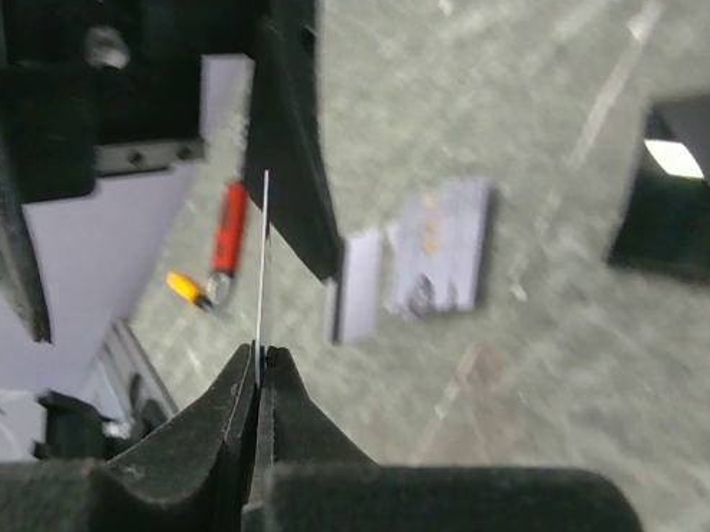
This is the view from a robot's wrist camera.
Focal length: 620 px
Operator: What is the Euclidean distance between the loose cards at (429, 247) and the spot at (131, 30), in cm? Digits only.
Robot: 25.0
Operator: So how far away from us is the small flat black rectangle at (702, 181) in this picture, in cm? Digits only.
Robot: 30.6
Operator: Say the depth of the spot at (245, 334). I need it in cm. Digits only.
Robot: 56.7
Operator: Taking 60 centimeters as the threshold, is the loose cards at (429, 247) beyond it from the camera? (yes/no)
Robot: no
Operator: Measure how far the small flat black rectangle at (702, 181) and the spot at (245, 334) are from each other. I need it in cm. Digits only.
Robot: 38.3
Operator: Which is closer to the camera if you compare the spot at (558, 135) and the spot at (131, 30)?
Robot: spot at (131, 30)
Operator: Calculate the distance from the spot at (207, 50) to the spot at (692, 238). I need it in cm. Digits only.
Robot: 23.0
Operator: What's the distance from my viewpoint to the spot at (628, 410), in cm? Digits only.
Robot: 30.2
